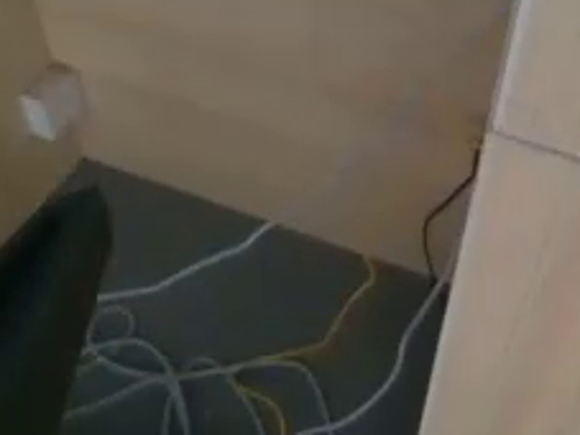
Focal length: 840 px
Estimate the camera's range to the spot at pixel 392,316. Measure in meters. 1.27 meters.
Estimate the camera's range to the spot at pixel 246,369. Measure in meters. 1.24 meters.
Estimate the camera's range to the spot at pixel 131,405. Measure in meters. 1.23 meters.
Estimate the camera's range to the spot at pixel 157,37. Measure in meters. 1.19 meters.
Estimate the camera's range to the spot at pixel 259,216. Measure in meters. 1.40 meters.
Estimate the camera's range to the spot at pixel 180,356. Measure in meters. 1.27 meters.
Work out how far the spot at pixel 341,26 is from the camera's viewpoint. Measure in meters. 1.03 meters.
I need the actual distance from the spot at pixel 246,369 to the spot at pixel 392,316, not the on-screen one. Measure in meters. 0.23 meters.
